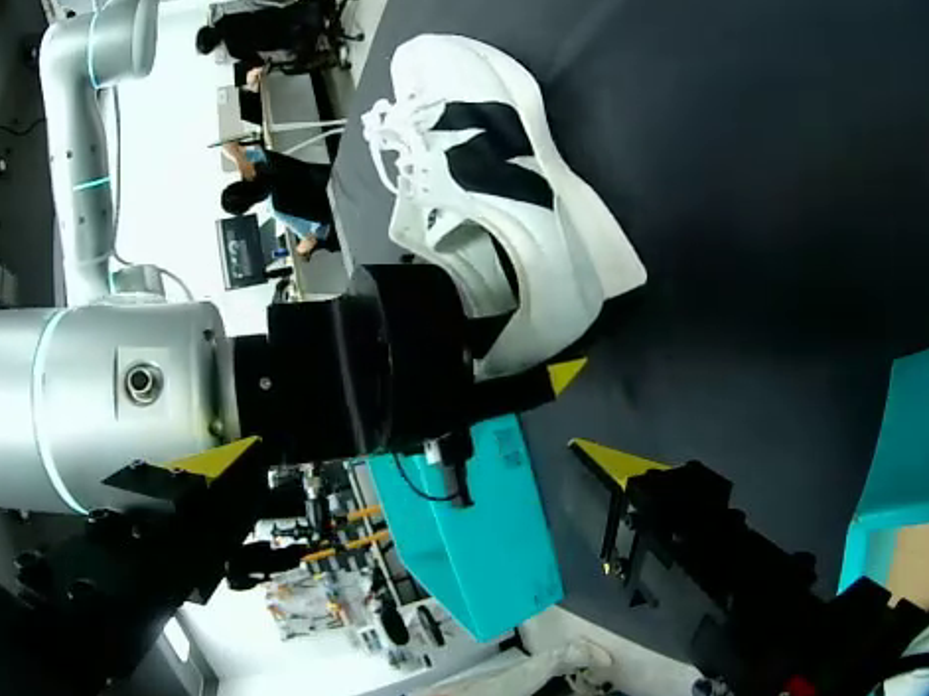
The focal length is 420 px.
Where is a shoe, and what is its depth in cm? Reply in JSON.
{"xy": [488, 196], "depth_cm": 24.0}
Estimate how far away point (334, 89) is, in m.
3.548
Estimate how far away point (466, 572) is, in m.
0.416
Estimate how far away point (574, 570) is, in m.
0.416
